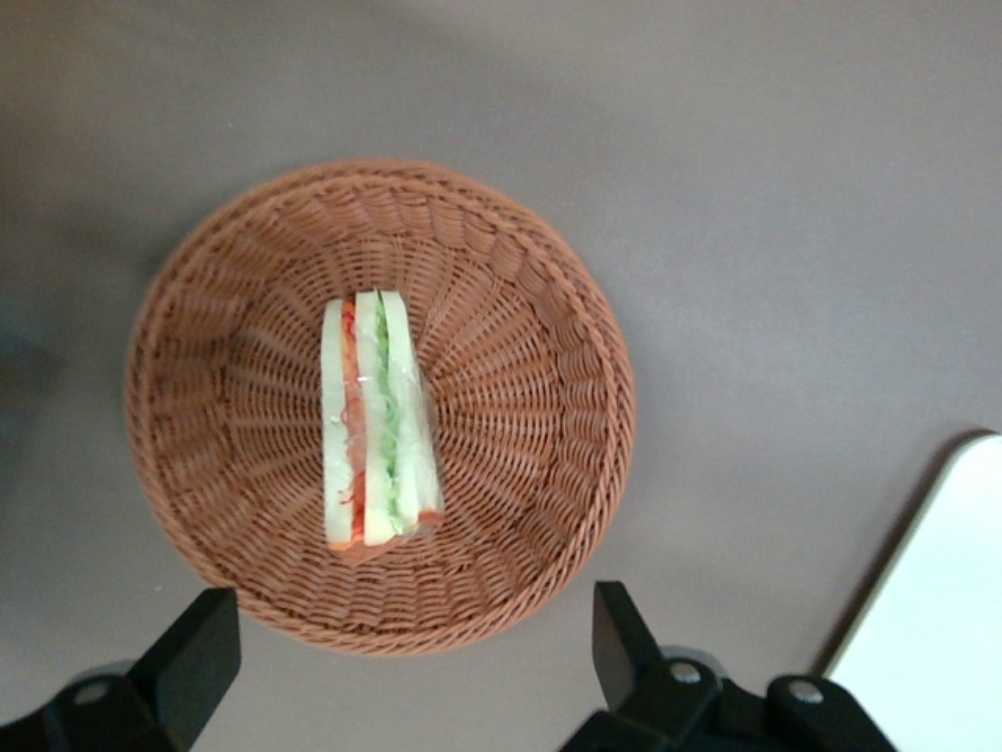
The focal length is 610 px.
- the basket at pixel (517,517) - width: 29.0 centimetres
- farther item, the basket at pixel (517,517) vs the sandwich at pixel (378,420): the basket
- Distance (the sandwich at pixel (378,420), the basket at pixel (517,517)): 13.5 centimetres
